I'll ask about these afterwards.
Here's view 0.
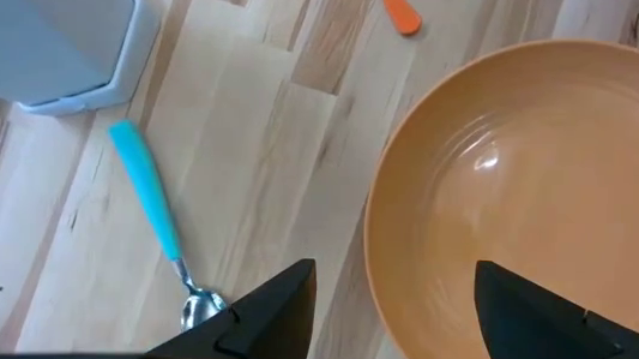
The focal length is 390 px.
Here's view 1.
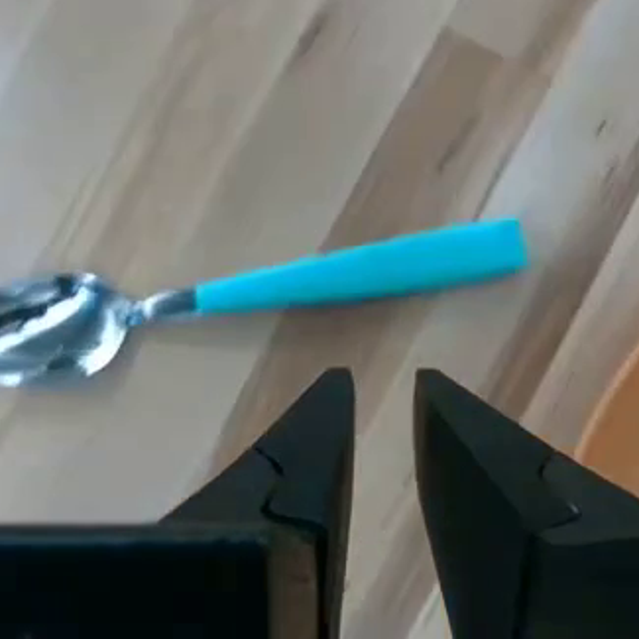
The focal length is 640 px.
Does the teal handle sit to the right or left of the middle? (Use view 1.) Right
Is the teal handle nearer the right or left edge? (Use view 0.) Left
